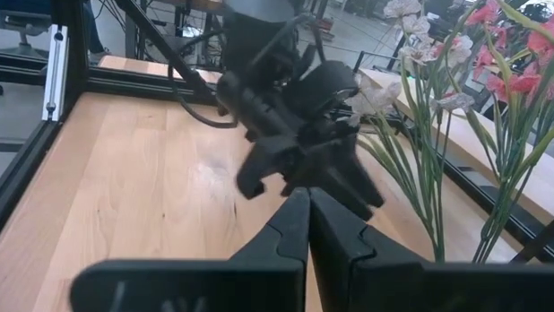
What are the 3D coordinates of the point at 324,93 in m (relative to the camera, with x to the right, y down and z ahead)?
(0.043, -0.057, 0.263)

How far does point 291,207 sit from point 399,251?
0.108 ft

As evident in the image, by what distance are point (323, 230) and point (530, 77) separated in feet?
0.814

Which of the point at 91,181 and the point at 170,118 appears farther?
the point at 170,118

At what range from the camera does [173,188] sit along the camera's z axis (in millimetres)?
382

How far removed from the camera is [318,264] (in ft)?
0.281

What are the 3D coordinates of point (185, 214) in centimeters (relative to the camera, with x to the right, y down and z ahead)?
(-11.1, 7.1, 35.3)

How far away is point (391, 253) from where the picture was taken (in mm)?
61

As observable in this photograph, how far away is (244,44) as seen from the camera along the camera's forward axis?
0.852 ft

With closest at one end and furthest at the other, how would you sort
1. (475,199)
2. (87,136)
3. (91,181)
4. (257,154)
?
(257,154), (91,181), (87,136), (475,199)

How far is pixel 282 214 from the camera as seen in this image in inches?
3.16

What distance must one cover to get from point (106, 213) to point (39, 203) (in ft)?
0.221

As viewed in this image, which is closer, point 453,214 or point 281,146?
point 281,146

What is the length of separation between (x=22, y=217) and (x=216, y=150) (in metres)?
0.251

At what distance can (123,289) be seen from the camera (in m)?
0.033

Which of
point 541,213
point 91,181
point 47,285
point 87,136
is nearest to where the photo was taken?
point 47,285

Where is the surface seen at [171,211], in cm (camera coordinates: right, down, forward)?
(-12.7, 6.6, 35.1)

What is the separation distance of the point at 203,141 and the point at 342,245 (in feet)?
1.458

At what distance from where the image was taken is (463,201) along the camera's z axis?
55.1 cm

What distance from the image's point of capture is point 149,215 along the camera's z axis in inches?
13.30

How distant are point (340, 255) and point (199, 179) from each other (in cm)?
36.4

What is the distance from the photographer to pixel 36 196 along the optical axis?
318 mm

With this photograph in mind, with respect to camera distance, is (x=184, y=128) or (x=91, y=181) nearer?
(x=91, y=181)
